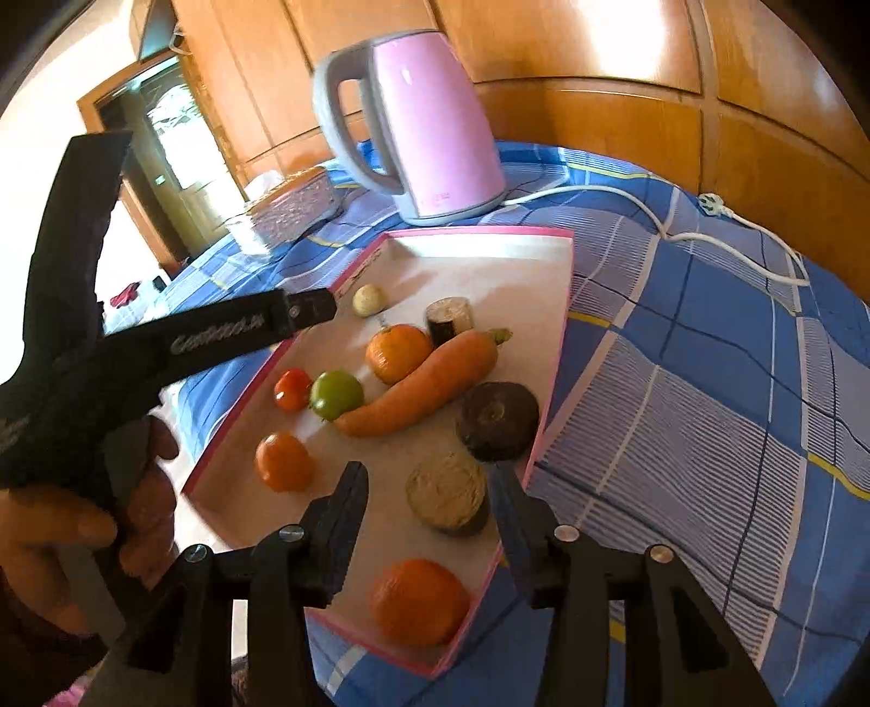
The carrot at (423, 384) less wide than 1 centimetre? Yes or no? No.
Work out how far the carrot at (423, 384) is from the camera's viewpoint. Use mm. 181 millimetres.
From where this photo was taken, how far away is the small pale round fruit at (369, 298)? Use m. 0.260 metres.
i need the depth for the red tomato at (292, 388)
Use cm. 21.3 centimetres.
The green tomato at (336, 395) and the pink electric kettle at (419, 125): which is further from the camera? The pink electric kettle.
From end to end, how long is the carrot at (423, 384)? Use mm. 95 millimetres.
